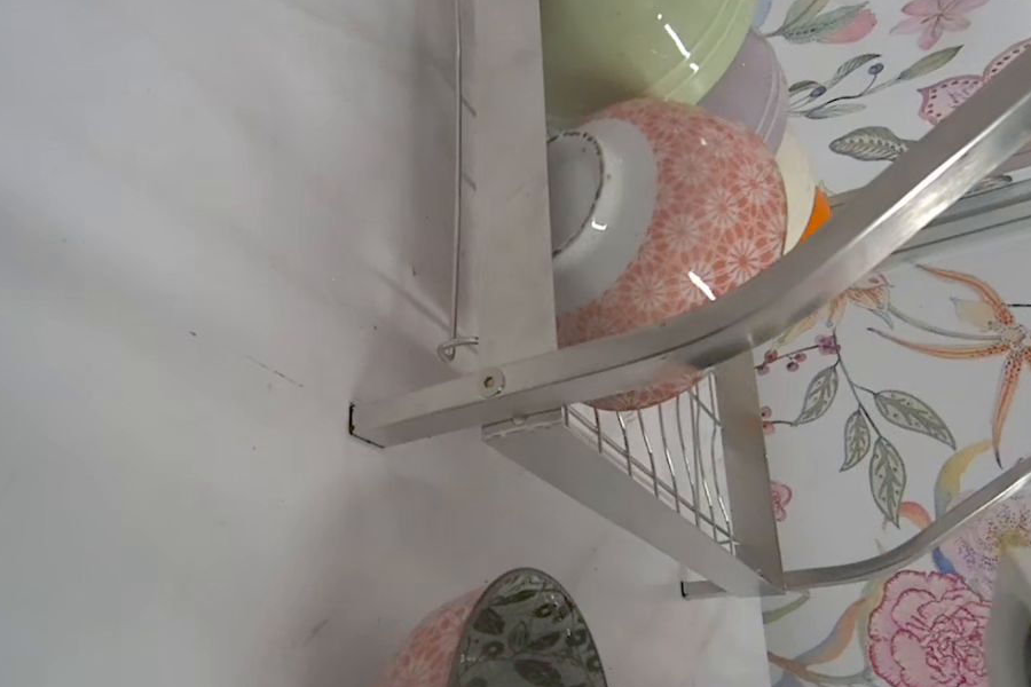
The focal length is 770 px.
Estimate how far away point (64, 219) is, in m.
0.187
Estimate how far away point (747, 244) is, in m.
0.258
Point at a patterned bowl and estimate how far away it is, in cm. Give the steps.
Position in the image: (676, 152)
Edges: (551, 225), (786, 212)
Apparent size = sqrt((786 - 551)**2 + (225 - 212)**2) = 235 px
True size ~ 8.0 cm
Depth = focal length * true size / apparent size = 770 * 8.0 / 235 = 26.2 cm
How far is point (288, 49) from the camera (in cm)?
27.5
